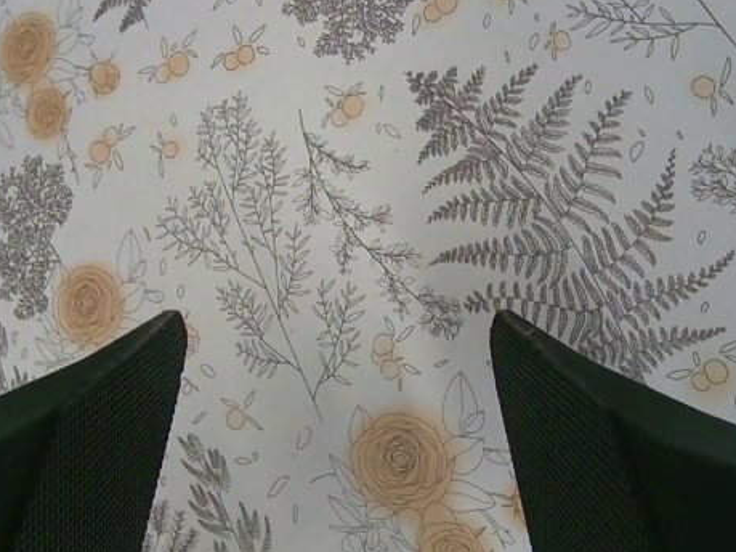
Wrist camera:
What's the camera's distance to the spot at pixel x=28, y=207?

~12.7 in

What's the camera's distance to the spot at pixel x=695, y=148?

~9.4 in

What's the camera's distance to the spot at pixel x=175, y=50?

~11.9 in

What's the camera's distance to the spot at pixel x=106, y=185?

~12.2 in

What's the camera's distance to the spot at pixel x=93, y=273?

~12.2 in

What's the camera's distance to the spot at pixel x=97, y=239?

~12.2 in

